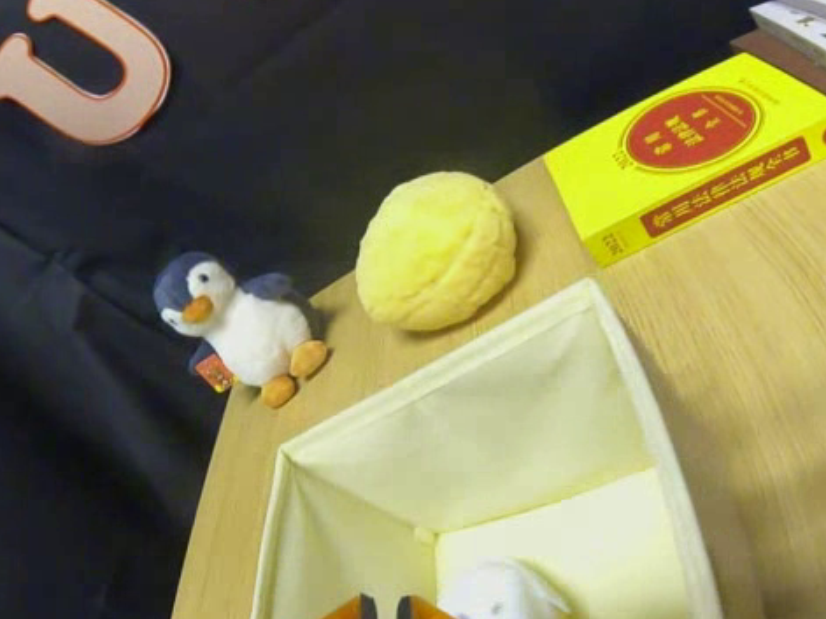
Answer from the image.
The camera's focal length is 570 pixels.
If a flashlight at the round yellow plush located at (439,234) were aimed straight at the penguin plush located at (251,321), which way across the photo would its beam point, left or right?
left
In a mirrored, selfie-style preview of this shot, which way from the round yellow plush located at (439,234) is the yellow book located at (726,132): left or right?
left
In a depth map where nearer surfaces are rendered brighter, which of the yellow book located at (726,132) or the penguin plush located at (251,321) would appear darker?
the penguin plush
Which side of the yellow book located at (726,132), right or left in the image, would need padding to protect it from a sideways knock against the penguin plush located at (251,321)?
left
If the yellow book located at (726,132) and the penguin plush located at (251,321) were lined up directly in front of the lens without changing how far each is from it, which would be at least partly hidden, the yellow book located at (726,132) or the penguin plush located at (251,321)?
the penguin plush
